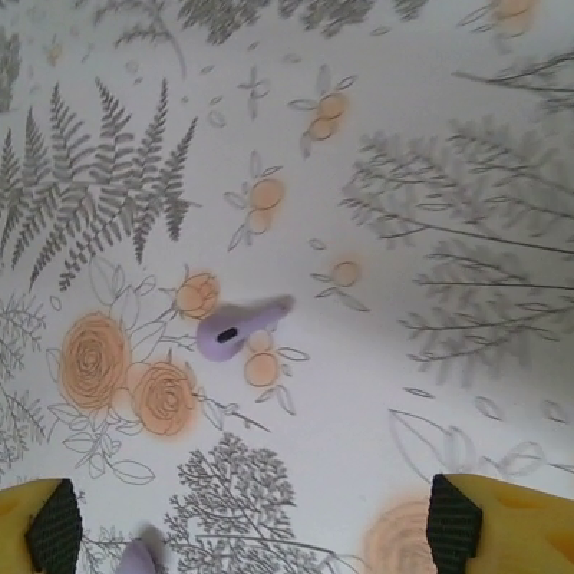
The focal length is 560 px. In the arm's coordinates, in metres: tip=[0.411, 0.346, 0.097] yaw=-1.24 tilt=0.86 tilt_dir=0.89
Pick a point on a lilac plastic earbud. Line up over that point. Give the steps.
Lilac plastic earbud: pixel (137, 573)
Where the gripper would land: (401, 472)
Error right in the image ≈ -0.092 m
Error up in the image ≈ -0.034 m
Image right, in the arm's axes = (cos(yaw), sin(yaw)) = (cos(-1.24), sin(-1.24)) = (0.325, -0.946)
Image up, in the arm's axes = (-sin(yaw), cos(yaw)) = (0.946, 0.325)
Move = error right × image right + error up × image up = -0.092 × (0.325, -0.946) + (-0.034) × (0.946, 0.325) = (-0.062, 0.076) m
Target = tip + move = (0.411, 0.346) + (-0.062, 0.076) = (0.349, 0.422) m
Distance to move = √((-0.062)² + 0.076²) = 0.098 m
Lined up before the move (within 0.02 m)? 0.098 ≥ 0.02, so no
